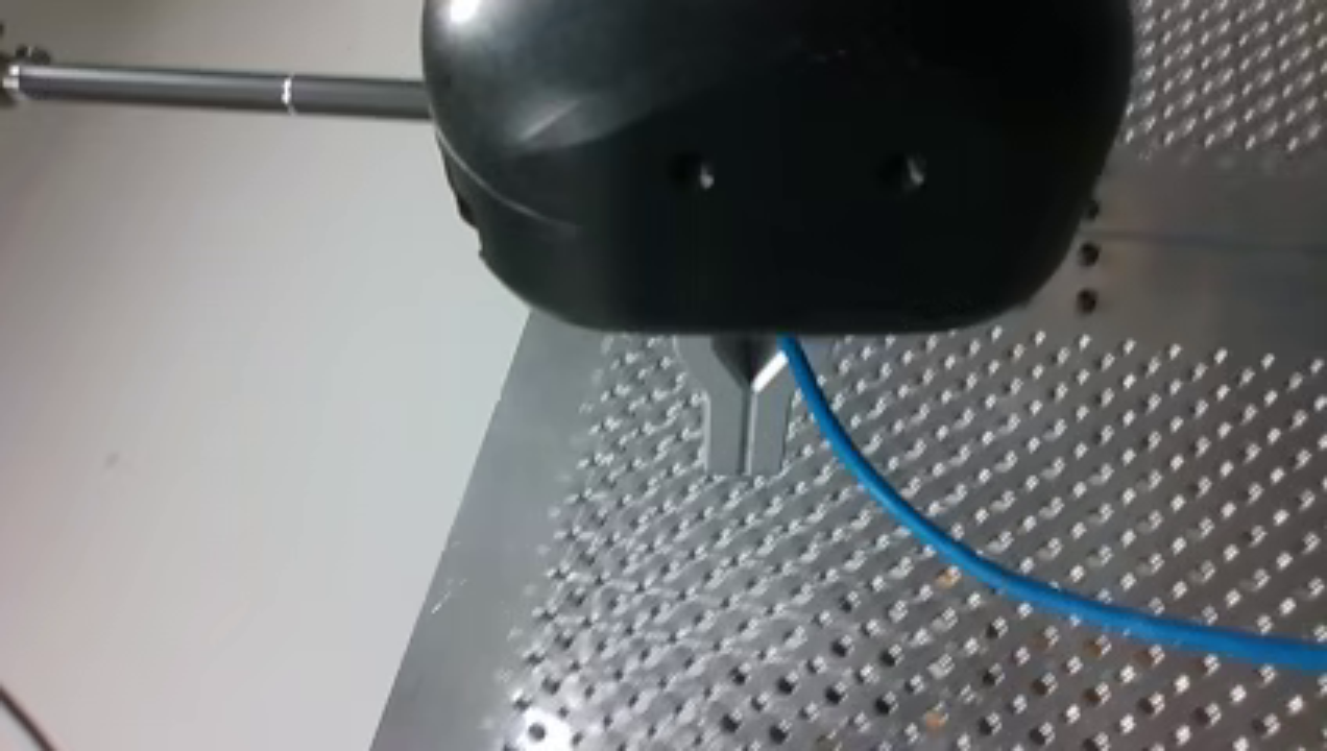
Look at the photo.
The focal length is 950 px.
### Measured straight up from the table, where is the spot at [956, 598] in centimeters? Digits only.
0.0

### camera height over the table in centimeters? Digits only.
40.6

